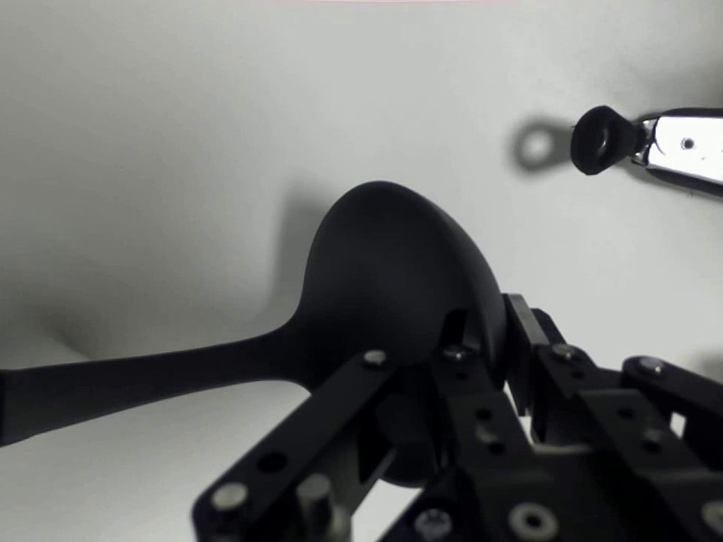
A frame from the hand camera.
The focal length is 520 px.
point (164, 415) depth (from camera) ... 24 cm.
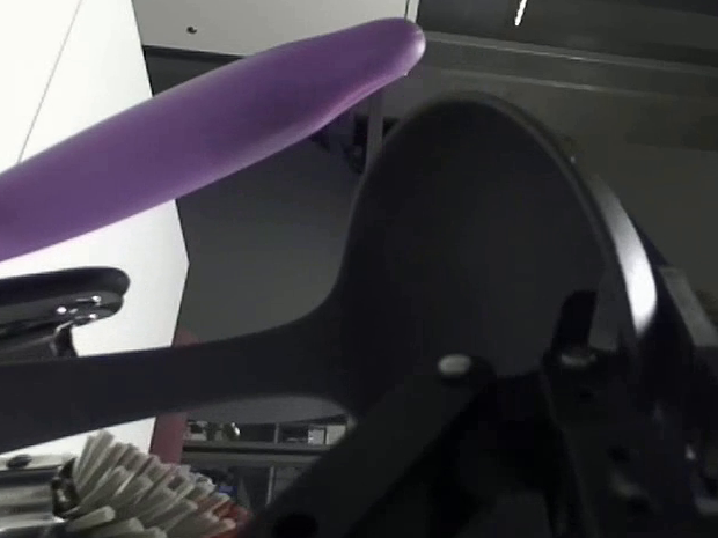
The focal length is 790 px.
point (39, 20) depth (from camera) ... 73 cm.
